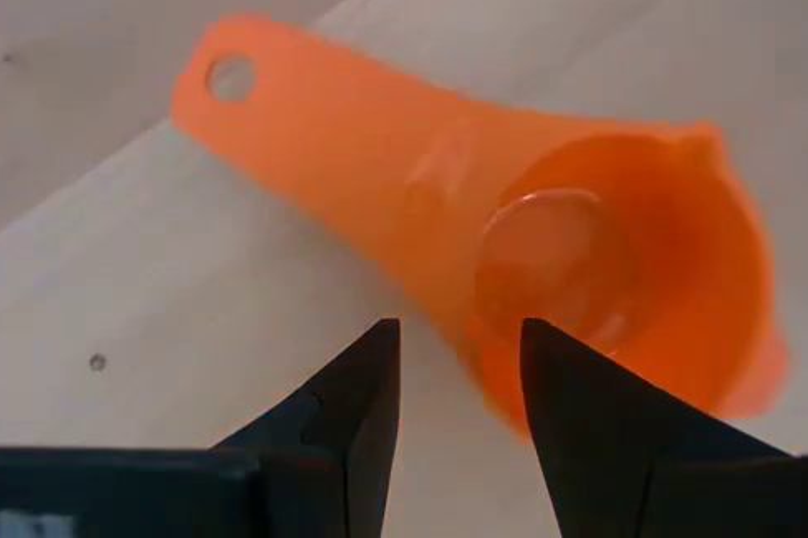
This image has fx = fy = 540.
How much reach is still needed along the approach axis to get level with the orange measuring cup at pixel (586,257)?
That'd be 0.030m.
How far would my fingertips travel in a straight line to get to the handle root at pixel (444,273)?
roughly 0.015m
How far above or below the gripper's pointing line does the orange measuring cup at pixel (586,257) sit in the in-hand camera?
Move 0.007m up.
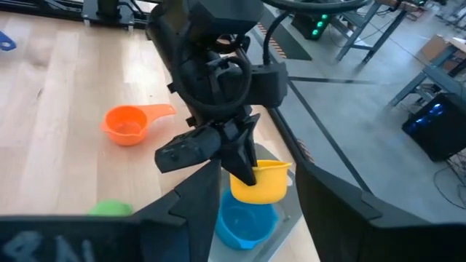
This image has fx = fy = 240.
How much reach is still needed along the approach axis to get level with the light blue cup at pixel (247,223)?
That'd be 0.197m.
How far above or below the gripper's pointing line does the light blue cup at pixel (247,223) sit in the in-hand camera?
Move 0.208m down.
